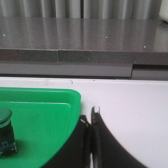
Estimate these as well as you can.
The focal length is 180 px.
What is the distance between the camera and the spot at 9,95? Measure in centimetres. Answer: about 43.8 cm
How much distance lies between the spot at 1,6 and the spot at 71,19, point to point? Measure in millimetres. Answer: about 454 mm
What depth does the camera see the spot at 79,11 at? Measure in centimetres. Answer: about 105.6 cm
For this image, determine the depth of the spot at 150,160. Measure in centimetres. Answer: about 29.6 cm
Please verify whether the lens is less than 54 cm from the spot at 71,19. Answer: nope
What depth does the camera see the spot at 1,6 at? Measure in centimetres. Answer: about 108.9 cm
